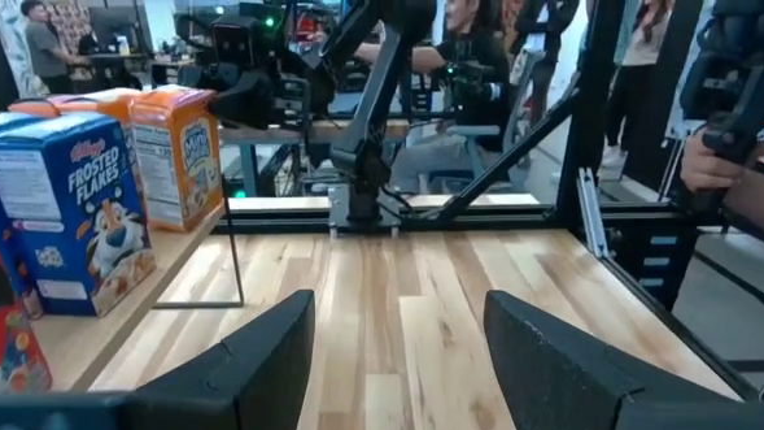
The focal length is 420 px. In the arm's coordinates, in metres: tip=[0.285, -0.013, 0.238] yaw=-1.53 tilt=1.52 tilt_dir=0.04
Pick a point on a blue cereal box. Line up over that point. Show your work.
Blue cereal box: at (57, 160)
Going straight down, the gripper lands: below the image
Gap right in the image ≈ -0.191 m
Gap up in the image ≈ 0.149 m
Image right, in the arm's axes = (cos(yaw), sin(yaw)) = (cos(-1.53), sin(-1.53)) = (0.041, -0.999)
Image up, in the arm's axes = (-sin(yaw), cos(yaw)) = (0.999, 0.041)
Move = gap right * image right + gap up * image up = -0.191 * (0.041, -0.999) + 0.149 * (0.999, 0.041) = (0.141, 0.197) m
Goal = tip + move = (0.285, -0.013) + (0.141, 0.197) = (0.426, 0.184) m
Distance to move = sqrt(0.141^2 + 0.197^2) = 0.242 m
Lined up already (within 0.02 m)? 0.242 >= 0.02, so no
